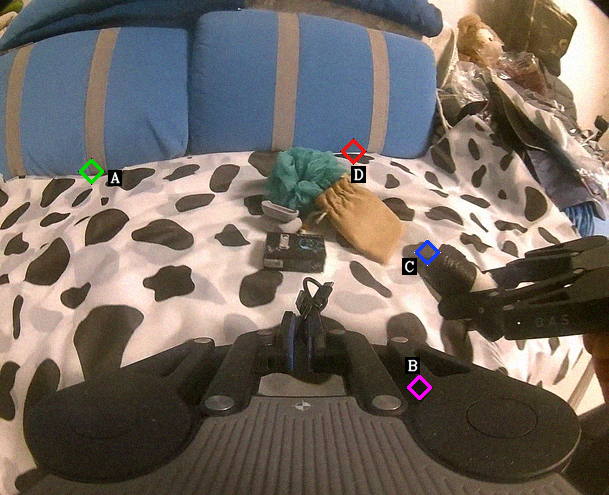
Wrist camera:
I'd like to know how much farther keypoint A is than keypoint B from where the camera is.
The offset in depth of keypoint A relative to keypoint B is 38.1 centimeters.

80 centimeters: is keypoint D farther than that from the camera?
no

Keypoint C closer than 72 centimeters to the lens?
yes

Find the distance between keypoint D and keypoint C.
The segment joining keypoint D and keypoint C has a length of 32.9 centimeters.

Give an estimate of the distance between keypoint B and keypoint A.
In the real scene, keypoint B and keypoint A are separated by 63.6 centimeters, point to point.

